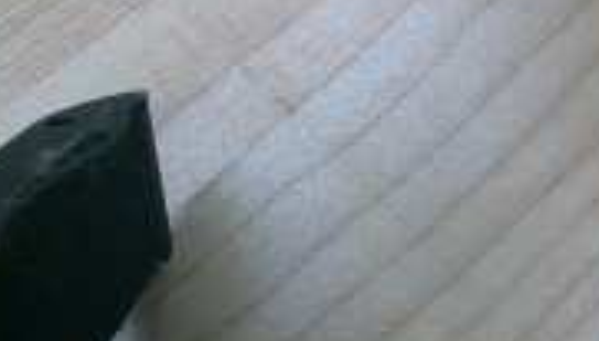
<question>please estimate depth for the surface at [345, 8]
Spell it out.</question>
<answer>Eleven centimetres</answer>
<question>How far back from the lens is the surface at [435, 163]? Spell it out.</question>
<answer>Ten centimetres</answer>
<question>the depth at the surface at [521, 64]? Spell it out.</question>
<answer>Ten centimetres</answer>
<question>What's the distance to the surface at [94, 259] from the camera position? Spell it out.</question>
<answer>Eight centimetres</answer>
<question>Distance of the surface at [398, 336] from the lens? Spell it out.</question>
<answer>Nine centimetres</answer>
<question>If I'm looking through this camera, how far away is the surface at [312, 289]? Spell it out.</question>
<answer>Ten centimetres</answer>
<question>What is the distance between the camera and the surface at [127, 61]? Spell it out.</question>
<answer>Eleven centimetres</answer>
